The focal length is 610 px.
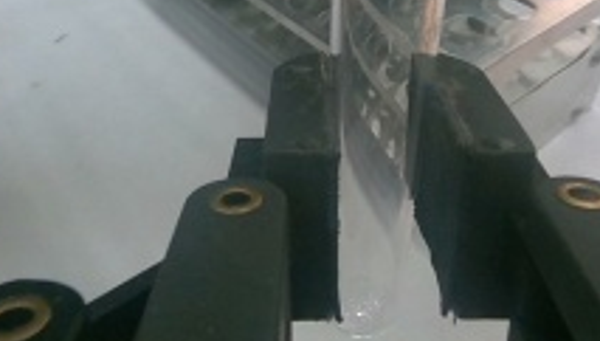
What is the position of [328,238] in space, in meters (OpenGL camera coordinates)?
(0.004, -0.008, -0.077)

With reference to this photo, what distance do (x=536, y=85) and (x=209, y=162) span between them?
14.0cm

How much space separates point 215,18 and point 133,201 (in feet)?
0.423

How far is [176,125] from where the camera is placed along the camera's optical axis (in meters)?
0.290

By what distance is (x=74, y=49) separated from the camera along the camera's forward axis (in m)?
0.336

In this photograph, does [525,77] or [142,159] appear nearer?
[525,77]

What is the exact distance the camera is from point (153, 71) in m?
0.318

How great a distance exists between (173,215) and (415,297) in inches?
3.98

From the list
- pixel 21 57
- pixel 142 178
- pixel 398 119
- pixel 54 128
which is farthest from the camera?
pixel 21 57

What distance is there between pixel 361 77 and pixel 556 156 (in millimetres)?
219

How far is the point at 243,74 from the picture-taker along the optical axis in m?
0.314

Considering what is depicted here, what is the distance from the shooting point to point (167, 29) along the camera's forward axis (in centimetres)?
34.5

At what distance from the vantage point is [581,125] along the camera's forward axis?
276 mm

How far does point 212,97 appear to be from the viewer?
30.2cm

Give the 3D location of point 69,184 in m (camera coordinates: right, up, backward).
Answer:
(-0.098, -0.005, -0.268)

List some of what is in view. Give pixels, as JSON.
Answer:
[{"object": "glass tube", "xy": [390, 40]}]

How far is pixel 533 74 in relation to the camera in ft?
0.760

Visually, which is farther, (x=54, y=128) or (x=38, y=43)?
(x=38, y=43)
